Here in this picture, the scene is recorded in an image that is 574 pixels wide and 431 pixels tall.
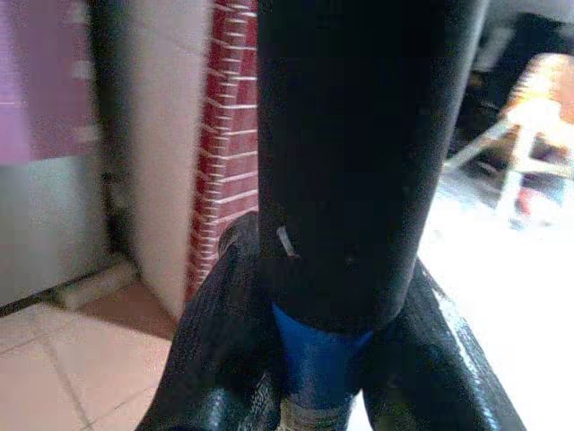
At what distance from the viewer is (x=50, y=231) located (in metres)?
0.86

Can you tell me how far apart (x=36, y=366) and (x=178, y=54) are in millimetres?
800

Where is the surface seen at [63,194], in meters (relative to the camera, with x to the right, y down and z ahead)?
(-0.527, -0.037, 0.850)

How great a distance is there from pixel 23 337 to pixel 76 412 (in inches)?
10.13

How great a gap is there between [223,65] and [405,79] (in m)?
0.61

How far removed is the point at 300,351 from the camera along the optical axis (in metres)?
0.06

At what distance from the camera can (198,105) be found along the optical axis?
683 millimetres

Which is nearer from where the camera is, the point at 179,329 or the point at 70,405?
the point at 179,329

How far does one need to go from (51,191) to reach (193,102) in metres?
0.42

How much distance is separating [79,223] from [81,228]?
1.7 cm

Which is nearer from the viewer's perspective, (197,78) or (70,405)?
(197,78)

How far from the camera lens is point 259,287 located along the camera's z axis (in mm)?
64

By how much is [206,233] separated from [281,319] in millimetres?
738

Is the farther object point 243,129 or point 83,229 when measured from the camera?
point 83,229

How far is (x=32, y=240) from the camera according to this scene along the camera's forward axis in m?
0.84

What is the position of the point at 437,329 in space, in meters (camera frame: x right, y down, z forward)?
(0.024, 0.019, 0.058)

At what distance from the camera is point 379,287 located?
0.182ft

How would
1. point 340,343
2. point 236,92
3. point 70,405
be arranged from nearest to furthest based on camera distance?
point 340,343, point 236,92, point 70,405

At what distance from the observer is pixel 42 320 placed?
3.150 feet

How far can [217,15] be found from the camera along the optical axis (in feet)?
1.91

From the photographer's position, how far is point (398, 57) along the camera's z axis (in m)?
0.05

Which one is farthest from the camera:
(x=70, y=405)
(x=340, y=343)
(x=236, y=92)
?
(x=70, y=405)

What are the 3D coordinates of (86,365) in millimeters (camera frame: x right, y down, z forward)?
(-494, 382, 888)
